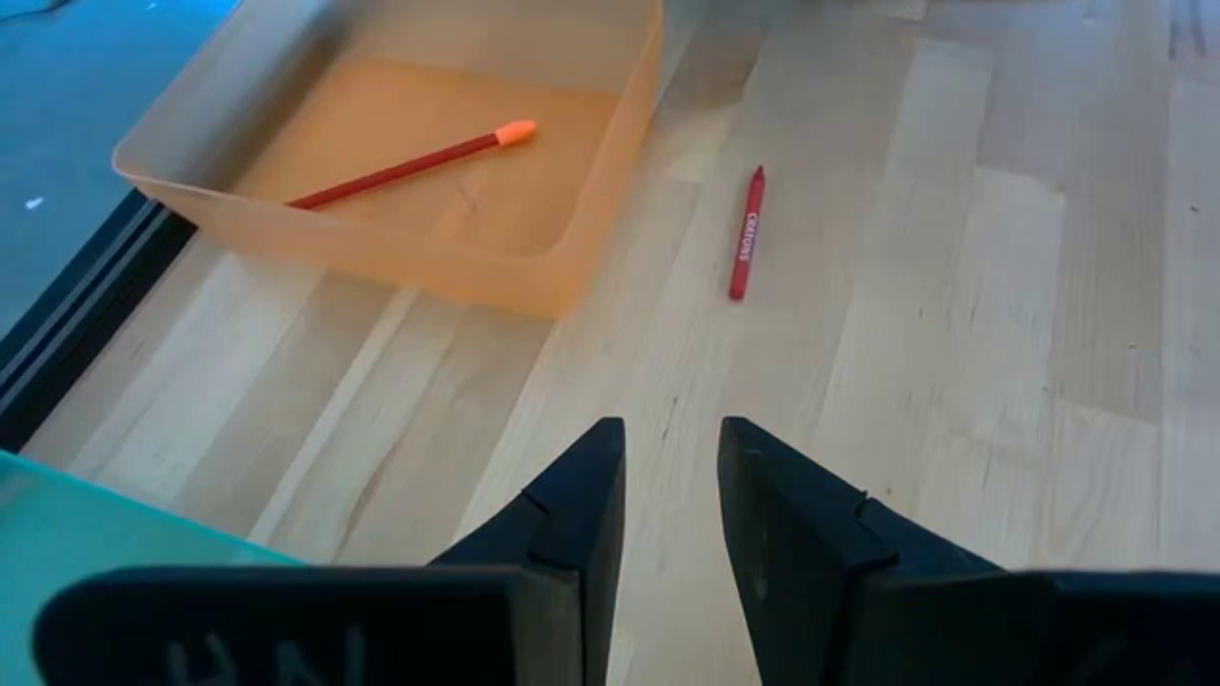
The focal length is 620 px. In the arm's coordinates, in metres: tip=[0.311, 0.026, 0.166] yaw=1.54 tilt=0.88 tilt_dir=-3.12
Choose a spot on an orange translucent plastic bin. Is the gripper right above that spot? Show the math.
Orange translucent plastic bin: pixel (332, 86)
Spot straight below the gripper: (666, 602)
Offset right in the image ≈ -0.218 m
Offset up in the image ≈ 0.333 m
Image right, in the arm's axes = (cos(yaw), sin(yaw)) = (cos(1.54), sin(1.54)) = (0.031, 1.000)
Image up, in the arm's axes = (-sin(yaw), cos(yaw)) = (-1.000, 0.031)
Move = offset right × image right + offset up × image up = -0.218 × (0.031, 1.000) + 0.333 × (-1.000, 0.031) = (-0.340, -0.208) m
New position = tip + move = (0.311, 0.026) + (-0.340, -0.208) = (-0.029, -0.182) m
Length of the move = √((-0.340)² + (-0.208)²) = 0.399 m
Lined up (within 0.02 m)? 0.399 ≥ 0.02, so no
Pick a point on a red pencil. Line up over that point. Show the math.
Red pencil: pixel (748, 241)
Spot straight below the gripper: (666, 602)
Offset right in the image ≈ 0.051 m
Offset up in the image ≈ 0.181 m
Image right, in the arm's axes = (cos(yaw), sin(yaw)) = (cos(1.54), sin(1.54)) = (0.031, 1.000)
Image up, in the arm's axes = (-sin(yaw), cos(yaw)) = (-1.000, 0.031)
Move = offset right × image right + offset up × image up = 0.051 × (0.031, 1.000) + 0.181 × (-1.000, 0.031) = (-0.179, 0.057) m
New position = tip + move = (0.311, 0.026) + (-0.179, 0.057) = (0.132, 0.083) m
Length of the move = √((-0.179)² + 0.057²) = 0.188 m
Lined up already (within 0.02 m)? 0.188 ≥ 0.02, so no
